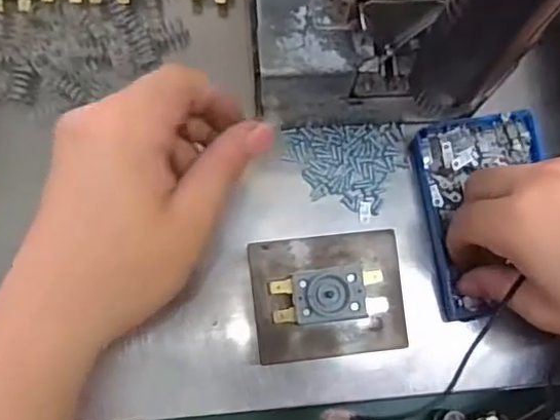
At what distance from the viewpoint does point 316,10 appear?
0.298 meters

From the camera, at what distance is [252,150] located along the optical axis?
0.288 m

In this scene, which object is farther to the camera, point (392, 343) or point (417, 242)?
point (417, 242)

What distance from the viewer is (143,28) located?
0.375 m

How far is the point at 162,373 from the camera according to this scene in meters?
0.337

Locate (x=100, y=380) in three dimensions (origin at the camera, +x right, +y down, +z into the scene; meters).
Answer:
(-0.094, 0.092, 0.329)

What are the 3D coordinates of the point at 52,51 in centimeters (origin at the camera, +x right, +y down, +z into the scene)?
(-12.1, -8.3, 36.3)

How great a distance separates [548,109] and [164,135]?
0.256 m

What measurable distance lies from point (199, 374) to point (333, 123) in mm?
162

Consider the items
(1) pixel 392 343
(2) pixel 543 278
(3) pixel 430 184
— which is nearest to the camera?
(2) pixel 543 278

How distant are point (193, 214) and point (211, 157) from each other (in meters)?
0.027

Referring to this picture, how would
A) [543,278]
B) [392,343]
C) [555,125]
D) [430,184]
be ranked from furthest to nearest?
[555,125] → [430,184] → [392,343] → [543,278]

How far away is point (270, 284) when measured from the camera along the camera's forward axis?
324mm

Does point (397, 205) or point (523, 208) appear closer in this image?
point (523, 208)

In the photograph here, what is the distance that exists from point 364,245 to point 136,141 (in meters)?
0.131

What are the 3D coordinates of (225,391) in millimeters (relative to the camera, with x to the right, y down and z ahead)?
(-30, 102, 339)

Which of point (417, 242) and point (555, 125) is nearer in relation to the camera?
point (417, 242)

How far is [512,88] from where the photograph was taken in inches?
16.16

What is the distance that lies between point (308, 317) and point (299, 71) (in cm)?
11.8

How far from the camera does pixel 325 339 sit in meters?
0.321

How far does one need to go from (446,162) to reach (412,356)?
4.57 inches

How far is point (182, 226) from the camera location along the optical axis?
0.270 m

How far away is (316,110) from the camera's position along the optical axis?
334 millimetres
